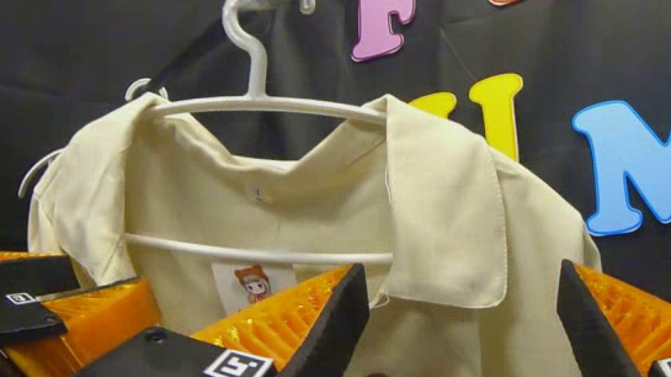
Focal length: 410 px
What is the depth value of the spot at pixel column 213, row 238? 239 millimetres
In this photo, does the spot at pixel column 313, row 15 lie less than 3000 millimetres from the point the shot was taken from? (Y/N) Y
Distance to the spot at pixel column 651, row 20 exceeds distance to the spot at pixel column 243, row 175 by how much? 277 millimetres
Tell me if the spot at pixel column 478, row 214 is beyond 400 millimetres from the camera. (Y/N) N
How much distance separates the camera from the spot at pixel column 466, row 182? 187 millimetres
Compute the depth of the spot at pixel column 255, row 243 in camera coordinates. 237 millimetres
